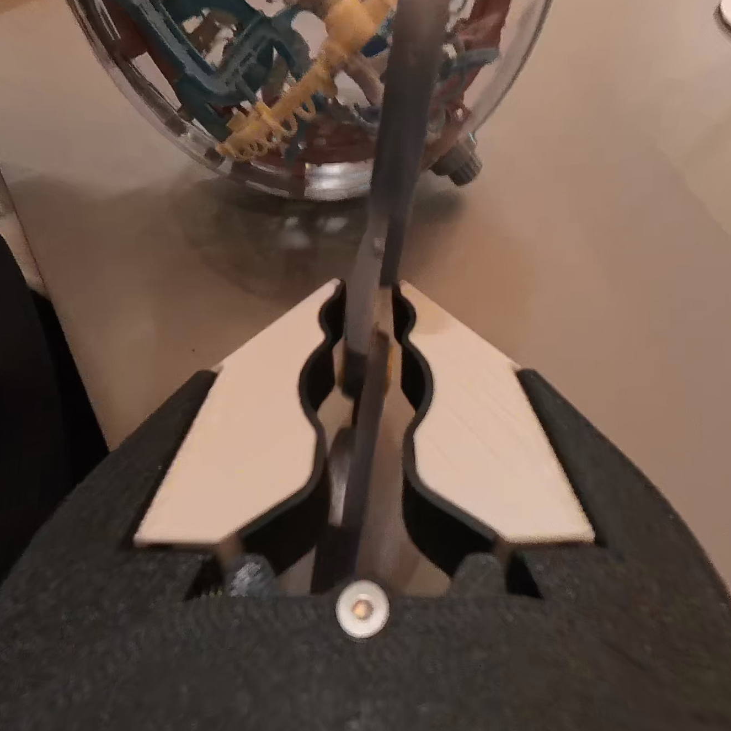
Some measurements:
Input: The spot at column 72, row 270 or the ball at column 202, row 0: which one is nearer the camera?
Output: That's the ball at column 202, row 0.
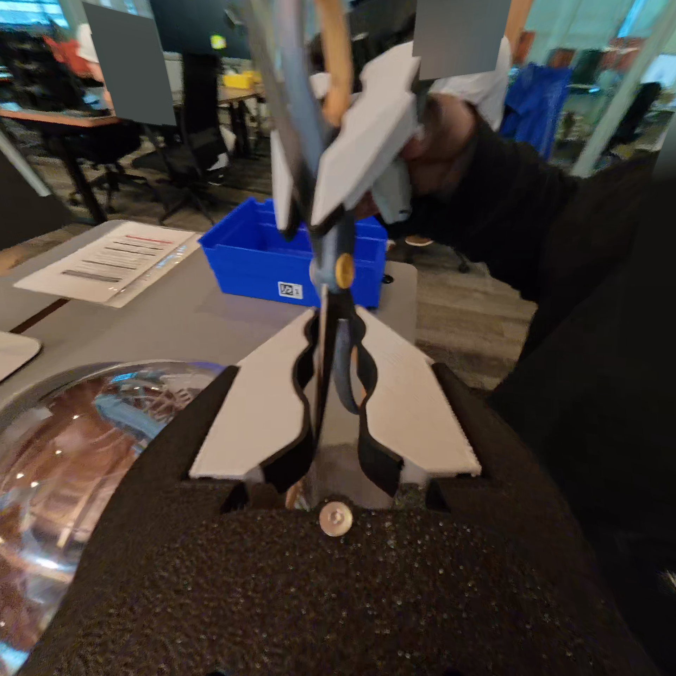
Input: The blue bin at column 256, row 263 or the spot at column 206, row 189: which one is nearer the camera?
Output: That's the blue bin at column 256, row 263.
